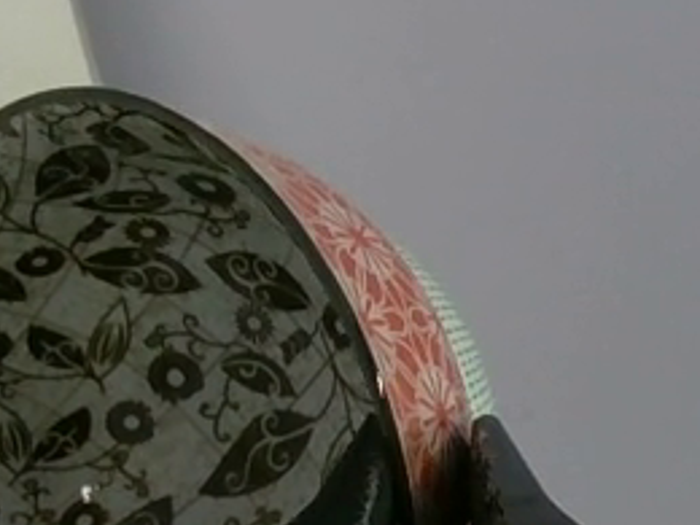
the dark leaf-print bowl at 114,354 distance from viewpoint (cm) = 20.3
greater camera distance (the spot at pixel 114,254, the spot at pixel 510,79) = spot at pixel 510,79
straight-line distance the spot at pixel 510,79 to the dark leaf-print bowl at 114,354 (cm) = 33.2
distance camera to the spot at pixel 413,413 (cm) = 13.5
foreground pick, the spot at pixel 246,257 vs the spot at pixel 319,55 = spot at pixel 246,257
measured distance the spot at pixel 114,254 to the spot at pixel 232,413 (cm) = 3.6
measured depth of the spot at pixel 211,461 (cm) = 20.0
